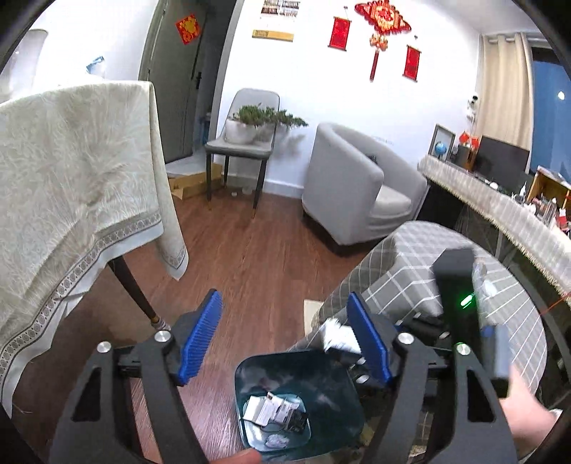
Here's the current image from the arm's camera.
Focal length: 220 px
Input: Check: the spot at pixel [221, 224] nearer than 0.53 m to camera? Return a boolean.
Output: False
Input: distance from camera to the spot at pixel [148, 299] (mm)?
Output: 712
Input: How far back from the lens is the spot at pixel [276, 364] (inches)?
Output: 16.5
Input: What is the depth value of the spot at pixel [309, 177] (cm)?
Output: 129.1
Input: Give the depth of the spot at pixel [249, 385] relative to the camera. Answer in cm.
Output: 46.3
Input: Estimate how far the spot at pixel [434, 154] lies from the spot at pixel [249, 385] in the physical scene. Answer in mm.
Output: 2018
